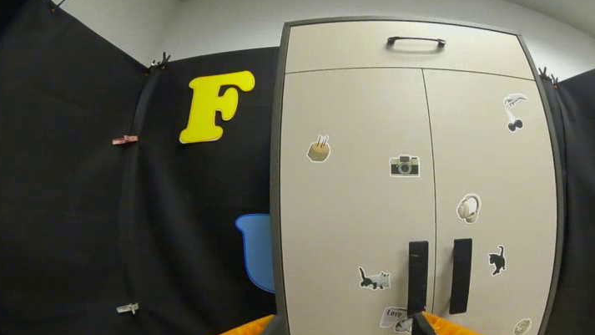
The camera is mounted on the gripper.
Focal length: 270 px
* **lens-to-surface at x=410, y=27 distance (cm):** 45
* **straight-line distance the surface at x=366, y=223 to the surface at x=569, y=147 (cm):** 99
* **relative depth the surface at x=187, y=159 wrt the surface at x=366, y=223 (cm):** 51
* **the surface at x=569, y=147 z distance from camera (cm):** 63
